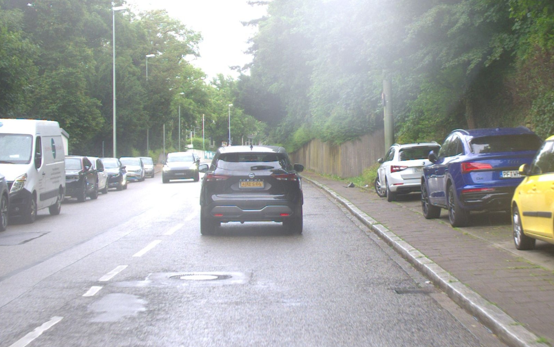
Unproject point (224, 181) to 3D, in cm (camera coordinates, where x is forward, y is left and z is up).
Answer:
(2001, 89, -13)

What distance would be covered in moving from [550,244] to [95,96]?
6430 cm

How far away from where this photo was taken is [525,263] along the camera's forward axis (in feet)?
46.0

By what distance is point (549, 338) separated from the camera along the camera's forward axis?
8798 mm

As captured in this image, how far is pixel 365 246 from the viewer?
18.8 meters

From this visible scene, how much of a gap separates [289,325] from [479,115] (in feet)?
79.6

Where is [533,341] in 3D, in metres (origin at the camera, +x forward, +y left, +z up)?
(8.65, -1.88, -1.23)

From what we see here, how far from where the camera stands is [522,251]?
15597 mm

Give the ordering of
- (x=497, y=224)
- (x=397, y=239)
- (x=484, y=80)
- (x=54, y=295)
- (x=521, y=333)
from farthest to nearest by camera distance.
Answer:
1. (x=484, y=80)
2. (x=497, y=224)
3. (x=397, y=239)
4. (x=54, y=295)
5. (x=521, y=333)

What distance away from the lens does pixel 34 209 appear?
87.1ft

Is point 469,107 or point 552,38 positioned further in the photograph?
point 469,107

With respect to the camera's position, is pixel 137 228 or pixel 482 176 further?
pixel 137 228

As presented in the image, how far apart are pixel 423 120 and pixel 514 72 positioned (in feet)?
33.6

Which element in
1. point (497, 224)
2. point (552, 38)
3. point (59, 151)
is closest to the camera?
point (497, 224)

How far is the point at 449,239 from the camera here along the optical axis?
18511 mm

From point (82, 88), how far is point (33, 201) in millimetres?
47705

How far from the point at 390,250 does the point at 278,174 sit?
2.86m

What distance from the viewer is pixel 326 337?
9595mm

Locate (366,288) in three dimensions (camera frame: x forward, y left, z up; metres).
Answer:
(13.09, -0.99, -1.26)

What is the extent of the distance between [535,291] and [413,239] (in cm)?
728

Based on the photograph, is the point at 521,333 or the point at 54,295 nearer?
the point at 521,333

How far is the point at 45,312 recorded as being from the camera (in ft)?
37.1

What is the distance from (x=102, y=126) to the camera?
75.4 m
